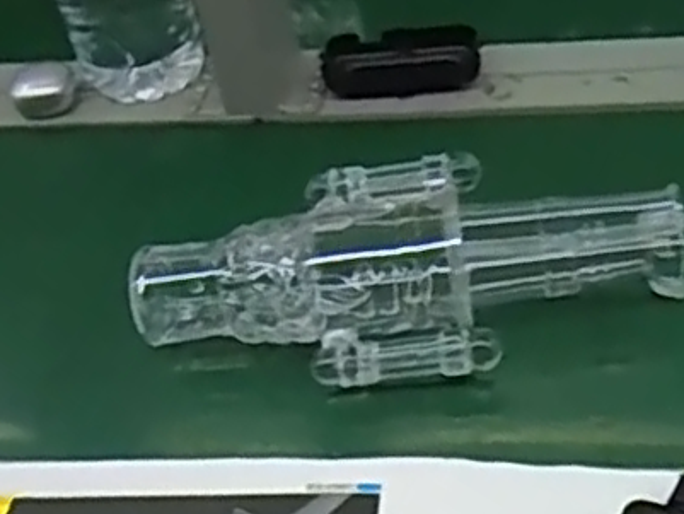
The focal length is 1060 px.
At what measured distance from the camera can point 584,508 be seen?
45.0cm

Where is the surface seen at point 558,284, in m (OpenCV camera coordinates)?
(0.116, 0.015, 0.561)

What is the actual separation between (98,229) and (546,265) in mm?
377

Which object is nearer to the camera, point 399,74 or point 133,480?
point 133,480

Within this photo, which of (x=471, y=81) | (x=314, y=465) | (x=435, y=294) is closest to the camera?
(x=314, y=465)

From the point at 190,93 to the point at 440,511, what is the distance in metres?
0.425

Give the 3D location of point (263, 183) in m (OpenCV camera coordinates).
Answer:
(-0.058, -0.055, 0.806)

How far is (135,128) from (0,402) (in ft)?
0.747

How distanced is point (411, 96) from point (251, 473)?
32.9cm

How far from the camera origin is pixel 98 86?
0.829 meters

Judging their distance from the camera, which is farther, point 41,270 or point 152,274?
point 41,270

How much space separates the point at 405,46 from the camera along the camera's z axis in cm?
77.0

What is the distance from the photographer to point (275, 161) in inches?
31.43

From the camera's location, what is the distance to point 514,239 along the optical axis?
570 mm

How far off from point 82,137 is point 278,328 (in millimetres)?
305

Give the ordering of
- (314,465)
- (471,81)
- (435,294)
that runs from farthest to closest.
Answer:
(471,81) → (435,294) → (314,465)

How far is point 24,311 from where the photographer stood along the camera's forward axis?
2.633ft

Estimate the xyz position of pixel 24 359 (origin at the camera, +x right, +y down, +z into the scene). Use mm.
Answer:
(-234, 77, 804)

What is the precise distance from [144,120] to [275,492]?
371 mm

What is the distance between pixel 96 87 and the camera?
80.8 cm

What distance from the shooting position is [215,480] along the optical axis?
51.3 cm

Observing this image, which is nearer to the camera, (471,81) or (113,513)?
(113,513)

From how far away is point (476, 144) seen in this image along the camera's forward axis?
747 millimetres
